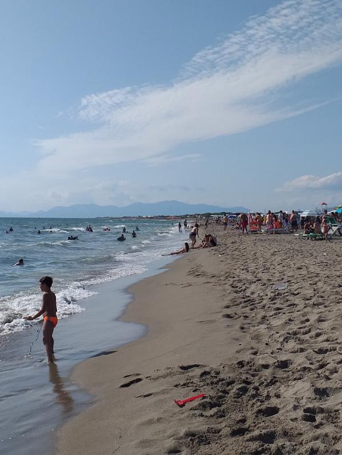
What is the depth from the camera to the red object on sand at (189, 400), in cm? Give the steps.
Opposite edges: (174, 402), (205, 395)
Actual size parallel to the image plane: about 26.4 cm
Size in pixels = sqrt((205 - 174)^2 + (402 - 395)^2) = 32 px
Focal length: about 440 px
Distance from the camera = focal length * actual size / size in pixels = 440 * 26.4 / 32 = 363.0 cm
